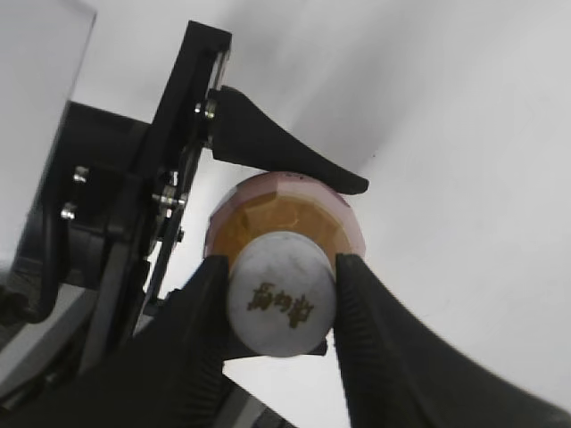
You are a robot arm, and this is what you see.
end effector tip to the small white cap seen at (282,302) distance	0.5 in
